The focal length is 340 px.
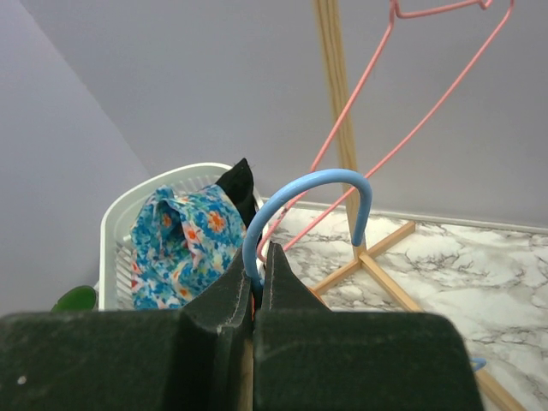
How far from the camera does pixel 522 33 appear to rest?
0.43 m

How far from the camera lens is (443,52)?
0.48 m

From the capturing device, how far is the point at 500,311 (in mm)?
554

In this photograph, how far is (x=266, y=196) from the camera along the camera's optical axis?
2.912 ft

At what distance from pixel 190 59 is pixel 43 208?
0.46 meters

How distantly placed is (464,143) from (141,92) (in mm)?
666

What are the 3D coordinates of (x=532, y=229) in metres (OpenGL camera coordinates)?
(0.489, -0.043, -0.635)

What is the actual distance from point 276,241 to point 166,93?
15.99 inches

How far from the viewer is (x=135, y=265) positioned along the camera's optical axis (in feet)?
2.24

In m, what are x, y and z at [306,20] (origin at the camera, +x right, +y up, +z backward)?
(0.045, 0.286, -0.512)

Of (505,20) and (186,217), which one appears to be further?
(186,217)

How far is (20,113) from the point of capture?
67.6 cm

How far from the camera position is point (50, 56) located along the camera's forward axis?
2.358ft

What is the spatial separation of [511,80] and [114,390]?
59.9 cm

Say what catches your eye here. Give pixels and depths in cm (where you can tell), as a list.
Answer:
- white laundry basket [116, 224]: 75.8 cm
- blue floral skirt [184, 235]
- bare blue wire hanger [300, 184]
- pink hanger [413, 133]

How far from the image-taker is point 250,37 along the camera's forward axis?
0.56 metres

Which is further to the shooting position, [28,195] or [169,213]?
[28,195]

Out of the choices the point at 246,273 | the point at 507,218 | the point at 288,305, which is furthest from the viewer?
the point at 507,218
